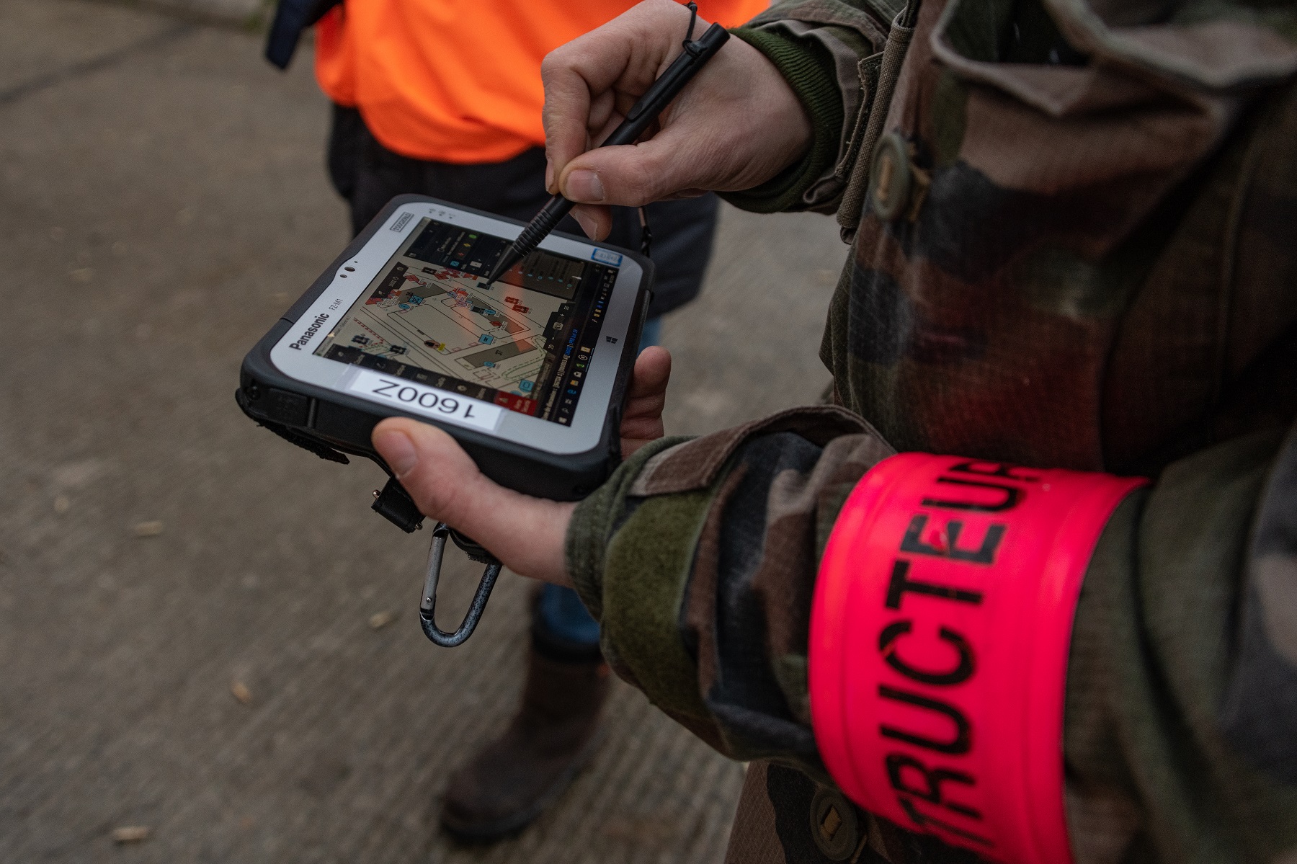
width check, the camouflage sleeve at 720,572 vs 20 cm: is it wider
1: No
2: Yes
1
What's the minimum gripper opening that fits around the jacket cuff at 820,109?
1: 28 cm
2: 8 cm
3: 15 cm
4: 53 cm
2
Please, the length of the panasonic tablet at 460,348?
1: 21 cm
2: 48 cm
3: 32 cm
1
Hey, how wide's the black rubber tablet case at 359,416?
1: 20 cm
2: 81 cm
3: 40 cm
1
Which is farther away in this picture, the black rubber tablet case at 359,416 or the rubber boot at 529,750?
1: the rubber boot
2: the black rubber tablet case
1
